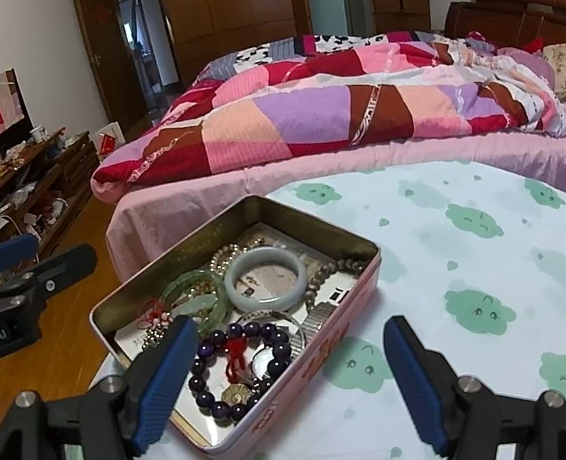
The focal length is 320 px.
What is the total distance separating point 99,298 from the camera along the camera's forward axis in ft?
3.935

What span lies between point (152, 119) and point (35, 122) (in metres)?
1.835

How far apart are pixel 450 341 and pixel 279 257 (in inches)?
6.73

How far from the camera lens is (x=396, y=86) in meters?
0.865

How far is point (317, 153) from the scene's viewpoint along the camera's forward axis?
0.808 meters

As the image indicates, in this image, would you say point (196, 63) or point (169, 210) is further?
point (196, 63)

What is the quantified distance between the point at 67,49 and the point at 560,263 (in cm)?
345.5

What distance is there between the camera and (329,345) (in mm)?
218

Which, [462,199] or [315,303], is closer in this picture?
[315,303]

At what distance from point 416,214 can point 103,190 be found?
0.857m

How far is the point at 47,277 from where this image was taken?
0.408 feet

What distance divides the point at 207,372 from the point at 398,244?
0.215 meters

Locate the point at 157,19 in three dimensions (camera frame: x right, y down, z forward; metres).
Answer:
(-1.869, -3.154, 3.748)

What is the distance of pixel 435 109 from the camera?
0.814m

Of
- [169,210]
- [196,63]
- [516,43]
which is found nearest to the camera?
[169,210]

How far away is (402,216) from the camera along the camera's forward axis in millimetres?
337

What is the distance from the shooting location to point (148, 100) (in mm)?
3863

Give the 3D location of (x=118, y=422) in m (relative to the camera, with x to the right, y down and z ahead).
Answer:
(-0.040, 0.046, 0.059)

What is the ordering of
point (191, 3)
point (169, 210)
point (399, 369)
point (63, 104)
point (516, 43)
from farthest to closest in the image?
1. point (191, 3)
2. point (63, 104)
3. point (516, 43)
4. point (169, 210)
5. point (399, 369)

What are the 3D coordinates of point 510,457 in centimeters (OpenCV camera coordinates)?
(15.1, 14.9, 12.8)

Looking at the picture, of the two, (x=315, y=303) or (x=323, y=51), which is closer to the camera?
(x=315, y=303)

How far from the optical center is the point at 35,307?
100 mm

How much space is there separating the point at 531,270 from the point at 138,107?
423.7cm
